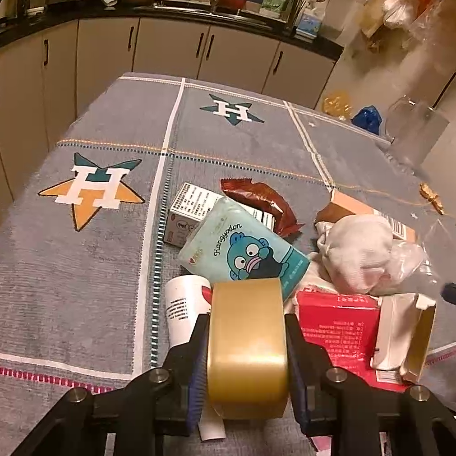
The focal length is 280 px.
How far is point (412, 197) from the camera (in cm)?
42.5
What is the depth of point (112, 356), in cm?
14.6
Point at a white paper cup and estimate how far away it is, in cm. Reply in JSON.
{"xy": [185, 307], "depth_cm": 15.3}
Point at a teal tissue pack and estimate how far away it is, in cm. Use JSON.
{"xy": [246, 257], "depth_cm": 17.5}
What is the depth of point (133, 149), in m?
0.274
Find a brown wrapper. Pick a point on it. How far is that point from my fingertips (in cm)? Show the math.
Where the fingertips would meet: at (247, 322), depth ≈ 13.1 cm
Brown wrapper: at (264, 203), depth ≈ 23.1 cm
Ahead = object depth − fingertip depth = 23.1 − 13.1 = 10.0 cm
Right of the fingertips ≈ 1.4 cm
Down from the fingertips ≈ -7.4 cm
Distance = √(ahead² + right² + down²) = √(10.0² + 1.4² + (-7.4)²) = 12.5 cm
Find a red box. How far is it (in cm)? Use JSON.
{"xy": [340, 325], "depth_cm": 16.0}
